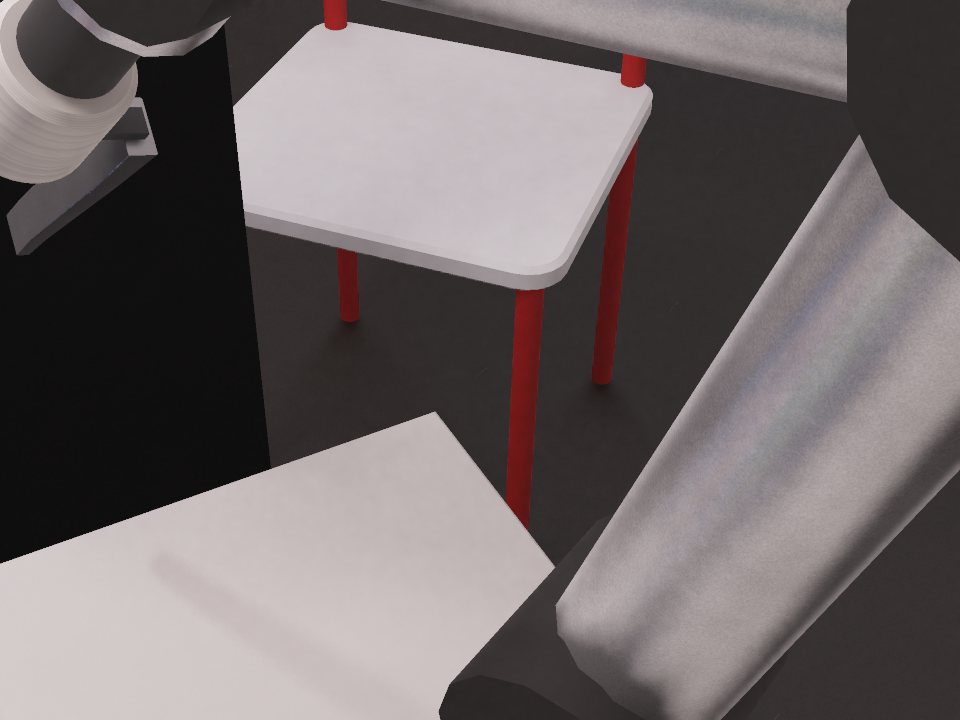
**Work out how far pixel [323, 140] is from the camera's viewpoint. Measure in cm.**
Around 150.1 cm

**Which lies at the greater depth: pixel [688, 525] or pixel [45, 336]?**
Pixel [45, 336]

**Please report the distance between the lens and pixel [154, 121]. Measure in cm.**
Around 102.1 cm

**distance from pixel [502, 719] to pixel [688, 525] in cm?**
Around 12.7 cm

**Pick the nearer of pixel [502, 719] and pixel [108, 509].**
Pixel [502, 719]

